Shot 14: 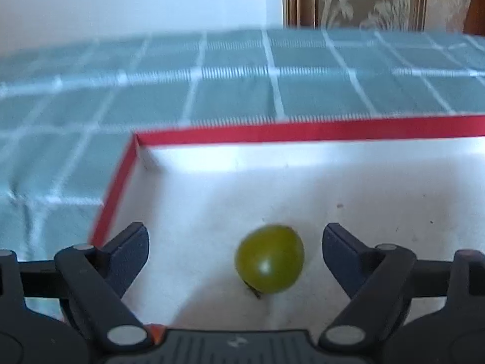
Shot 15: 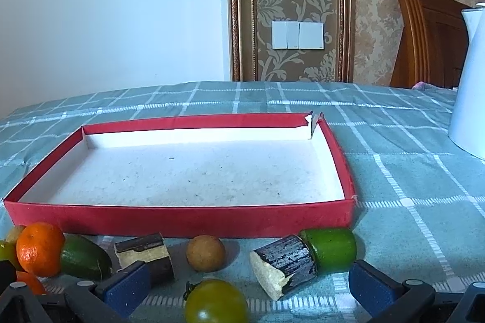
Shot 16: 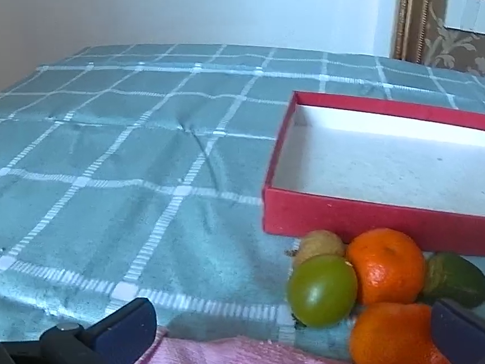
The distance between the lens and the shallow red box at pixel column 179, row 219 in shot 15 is 21.9 cm.
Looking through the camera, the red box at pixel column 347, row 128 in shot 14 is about 26.3 cm away.
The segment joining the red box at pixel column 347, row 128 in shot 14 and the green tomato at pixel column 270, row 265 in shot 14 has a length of 13.2 cm.
